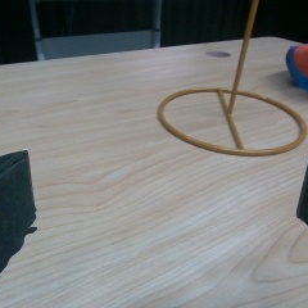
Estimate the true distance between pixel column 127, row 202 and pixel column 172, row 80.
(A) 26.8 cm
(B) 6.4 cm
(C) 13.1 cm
A
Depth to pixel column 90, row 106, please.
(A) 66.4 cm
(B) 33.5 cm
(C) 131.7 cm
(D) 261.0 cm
B
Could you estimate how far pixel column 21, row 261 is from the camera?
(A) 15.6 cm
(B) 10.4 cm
A
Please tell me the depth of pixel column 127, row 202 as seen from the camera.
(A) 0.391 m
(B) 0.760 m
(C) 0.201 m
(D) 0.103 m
C
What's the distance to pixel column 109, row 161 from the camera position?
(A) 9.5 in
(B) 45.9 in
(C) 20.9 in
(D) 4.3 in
A
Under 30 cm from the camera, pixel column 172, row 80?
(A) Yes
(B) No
B
